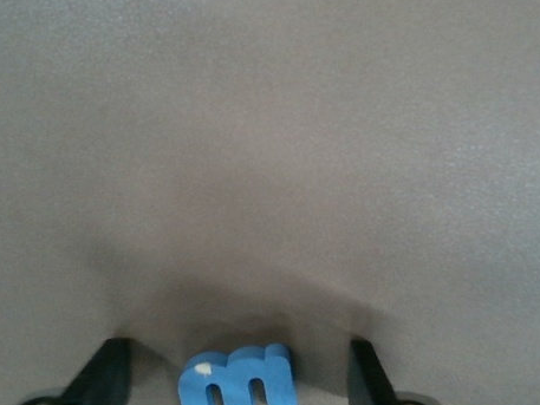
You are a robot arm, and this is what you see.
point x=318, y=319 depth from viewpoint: 14.6 centimeters
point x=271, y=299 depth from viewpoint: 14.6 centimeters
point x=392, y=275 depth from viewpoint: 14.3 centimeters
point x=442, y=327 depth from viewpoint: 14.6 centimeters
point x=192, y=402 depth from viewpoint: 14.5 centimeters
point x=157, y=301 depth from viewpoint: 14.6 centimeters
